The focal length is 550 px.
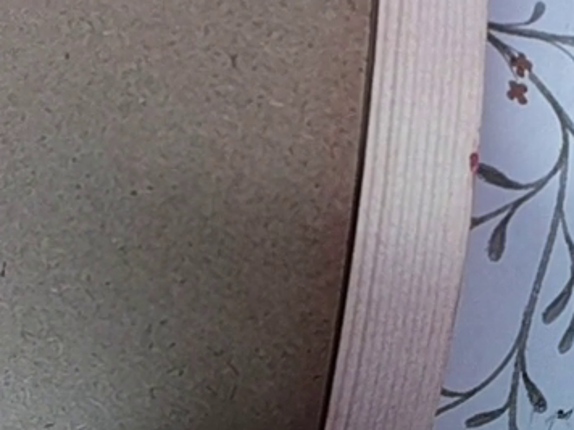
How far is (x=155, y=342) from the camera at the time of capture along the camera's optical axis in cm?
9.3

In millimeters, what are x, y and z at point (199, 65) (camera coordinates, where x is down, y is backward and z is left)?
(-26, -91, 15)

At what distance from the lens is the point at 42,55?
0.094 m

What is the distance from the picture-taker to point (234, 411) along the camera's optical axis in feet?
0.300

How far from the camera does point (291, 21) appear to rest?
3.54 inches

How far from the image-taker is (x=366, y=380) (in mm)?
81

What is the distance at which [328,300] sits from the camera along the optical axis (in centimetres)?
9.0

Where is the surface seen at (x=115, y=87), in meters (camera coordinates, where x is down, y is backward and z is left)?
(-0.023, -0.093, 0.030)

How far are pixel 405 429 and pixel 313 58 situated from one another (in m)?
0.062

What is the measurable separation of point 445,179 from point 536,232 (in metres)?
0.024

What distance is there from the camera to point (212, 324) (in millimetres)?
92

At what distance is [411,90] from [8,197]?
74 millimetres

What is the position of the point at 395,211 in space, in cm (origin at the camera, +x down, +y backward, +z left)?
(-0.1, -8.0, -1.6)

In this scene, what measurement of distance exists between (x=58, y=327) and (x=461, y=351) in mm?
73

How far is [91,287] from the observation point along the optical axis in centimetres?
9.3

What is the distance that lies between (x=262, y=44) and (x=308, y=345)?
2.02 inches

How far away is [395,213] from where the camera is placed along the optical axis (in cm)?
8.0
